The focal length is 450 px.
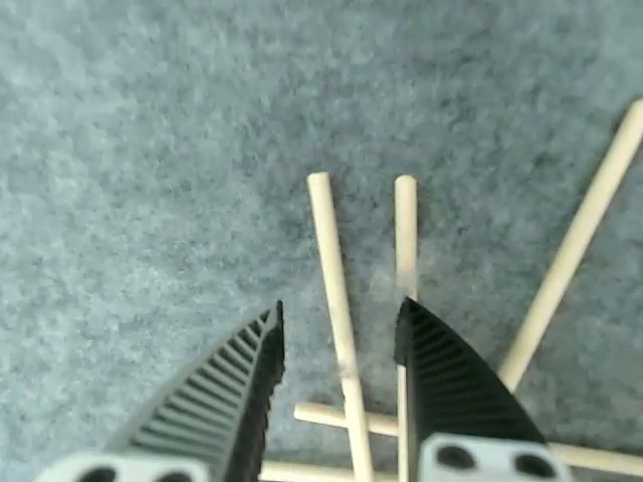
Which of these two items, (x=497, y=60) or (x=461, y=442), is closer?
(x=461, y=442)

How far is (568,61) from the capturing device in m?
0.121

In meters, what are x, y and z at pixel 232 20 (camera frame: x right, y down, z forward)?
(-0.023, -0.059, 0.122)

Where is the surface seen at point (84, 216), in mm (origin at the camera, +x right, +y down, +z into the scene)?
(-70, -8, 135)

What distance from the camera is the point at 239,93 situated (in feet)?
0.414

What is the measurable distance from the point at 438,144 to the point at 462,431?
77 mm

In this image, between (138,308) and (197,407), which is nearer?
(197,407)

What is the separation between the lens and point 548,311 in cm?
13.5

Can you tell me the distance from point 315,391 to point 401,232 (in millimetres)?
58

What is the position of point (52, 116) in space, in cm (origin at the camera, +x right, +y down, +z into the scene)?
(-7.6, -3.6, 12.9)

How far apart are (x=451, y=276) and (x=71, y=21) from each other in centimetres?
12.9

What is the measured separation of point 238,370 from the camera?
9.9 centimetres

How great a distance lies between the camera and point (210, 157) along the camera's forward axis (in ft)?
0.427

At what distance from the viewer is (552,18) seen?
0.119 m

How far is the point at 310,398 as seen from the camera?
146 mm

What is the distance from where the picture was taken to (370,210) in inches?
5.19

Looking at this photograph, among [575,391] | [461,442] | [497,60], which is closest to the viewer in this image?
[461,442]

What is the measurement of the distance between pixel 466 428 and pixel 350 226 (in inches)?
2.61

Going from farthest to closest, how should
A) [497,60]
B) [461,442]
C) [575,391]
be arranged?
[575,391] > [497,60] > [461,442]

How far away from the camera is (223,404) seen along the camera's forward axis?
8.9cm

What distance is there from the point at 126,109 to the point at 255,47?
4.1 cm

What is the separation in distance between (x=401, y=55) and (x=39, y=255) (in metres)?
0.121
